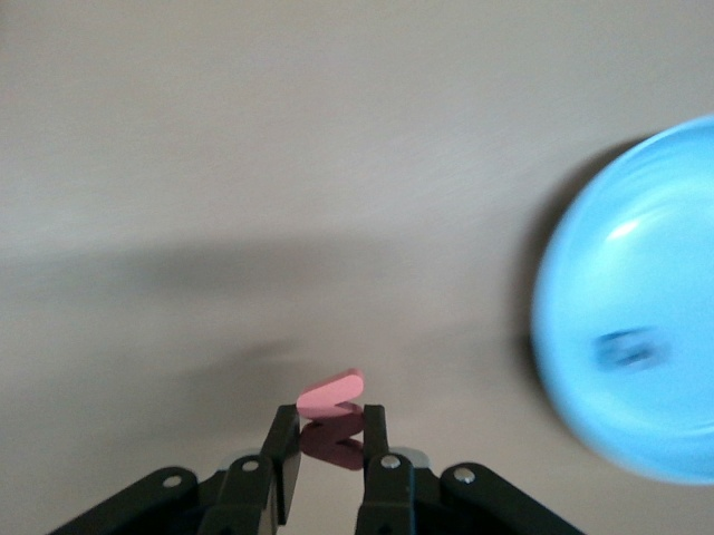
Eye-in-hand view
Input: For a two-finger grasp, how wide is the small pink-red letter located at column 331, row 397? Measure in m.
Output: 0.018 metres.
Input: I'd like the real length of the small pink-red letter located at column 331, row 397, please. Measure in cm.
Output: 3.0 centimetres.
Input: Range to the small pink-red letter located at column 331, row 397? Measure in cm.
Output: 14.4 centimetres.
